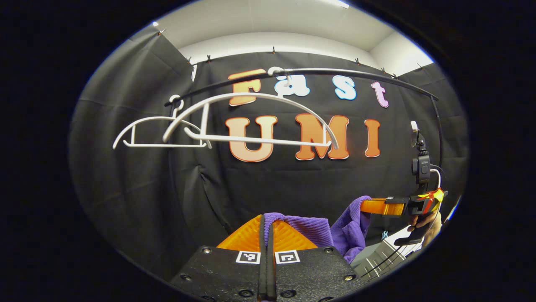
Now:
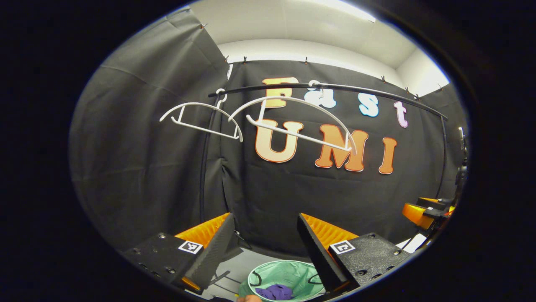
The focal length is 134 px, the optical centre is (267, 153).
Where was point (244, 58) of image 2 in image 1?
[208, 57]
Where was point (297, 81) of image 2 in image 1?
[265, 71]
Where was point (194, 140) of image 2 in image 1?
[164, 153]
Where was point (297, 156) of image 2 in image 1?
[275, 152]
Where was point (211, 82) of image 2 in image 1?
[174, 88]
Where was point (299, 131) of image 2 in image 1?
[273, 126]
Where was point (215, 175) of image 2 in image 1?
[195, 185]
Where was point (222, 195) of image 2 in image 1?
[207, 203]
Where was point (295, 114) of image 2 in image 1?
[267, 107]
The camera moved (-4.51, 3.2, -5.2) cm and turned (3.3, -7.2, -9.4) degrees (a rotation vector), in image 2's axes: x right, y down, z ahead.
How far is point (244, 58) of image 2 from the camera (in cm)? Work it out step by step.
Same point in image 1: (208, 57)
Lens distortion: too large to triangulate
Depth by eye ~ 91.6 cm
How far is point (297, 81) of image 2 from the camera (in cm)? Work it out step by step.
Same point in image 1: (265, 71)
Lens distortion: too large to triangulate
Depth by eye ~ 82.2 cm
